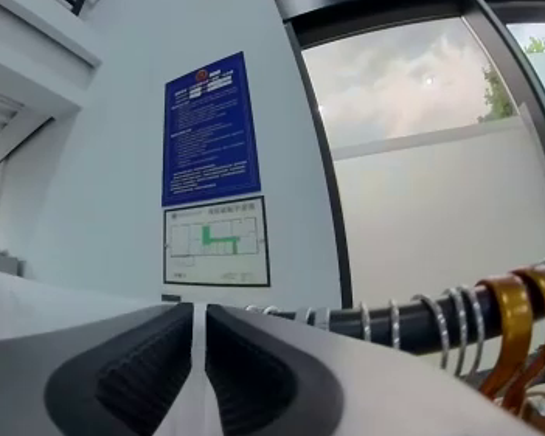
Of pixel column 58, row 151 and pixel column 44, row 73, the camera is farther from pixel column 58, row 151.
From the viewpoint of this photo, pixel column 314, row 221 is 53.3 centimeters away.
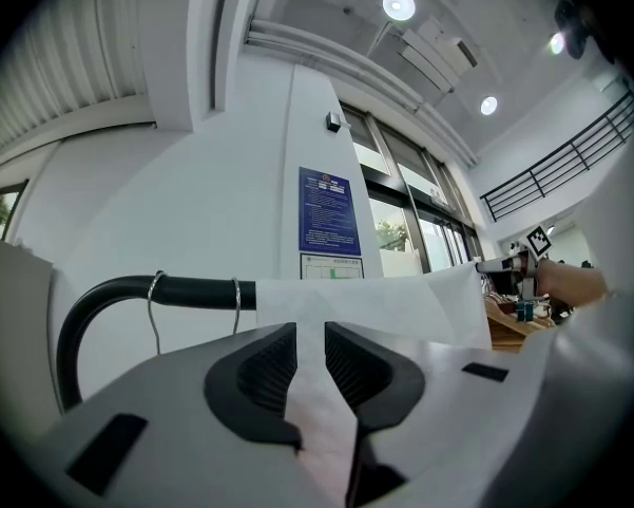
Of pixel column 177, row 190 and pixel column 448, row 258, the camera is farther from pixel column 448, row 258.
From the viewpoint of this photo, pixel column 245, row 248 is 54.3 centimeters away.
